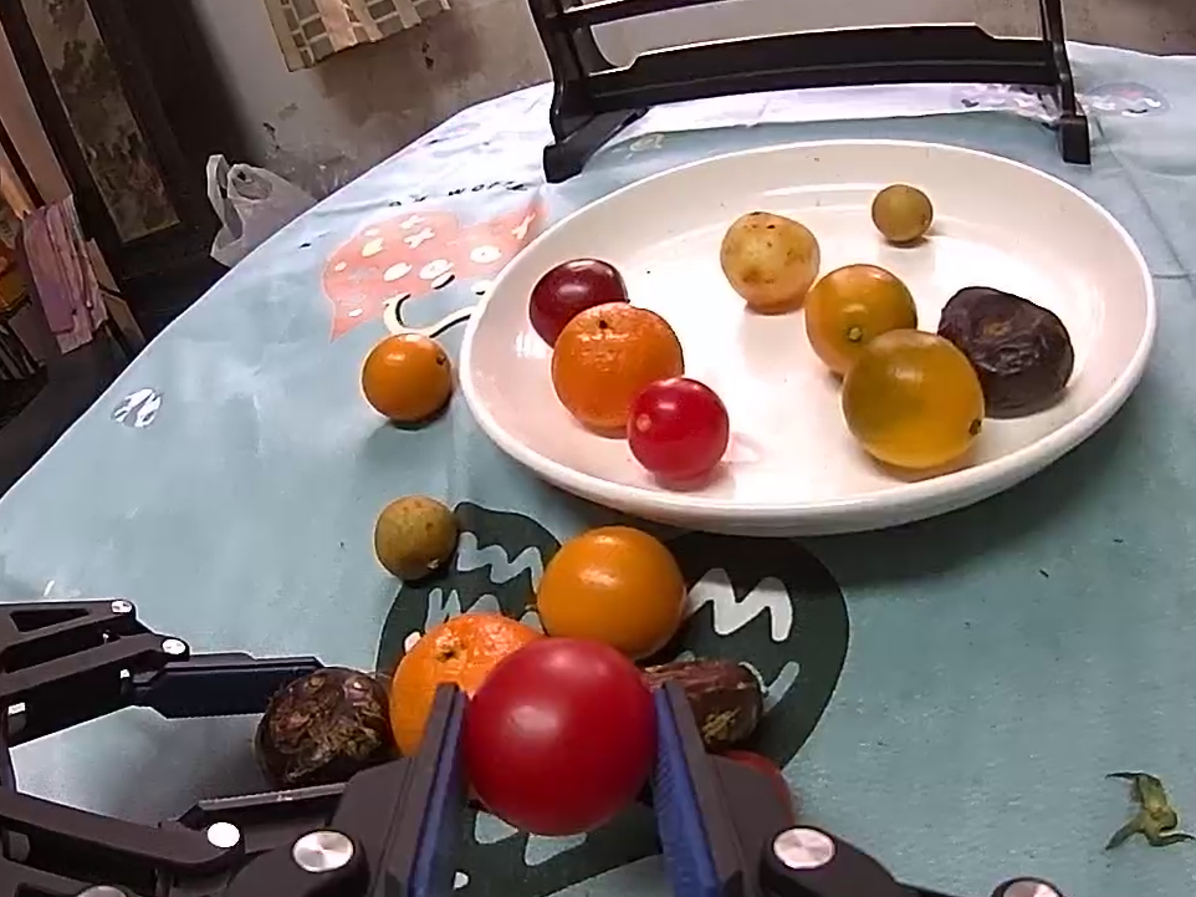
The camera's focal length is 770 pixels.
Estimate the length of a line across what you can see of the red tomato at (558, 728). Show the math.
True size: about 3.0 cm
Edges: (558, 638), (558, 834)
Size in the image = 834 - 638 = 196 px
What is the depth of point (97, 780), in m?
0.226
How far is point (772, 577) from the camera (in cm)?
20.4
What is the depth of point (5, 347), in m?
2.451
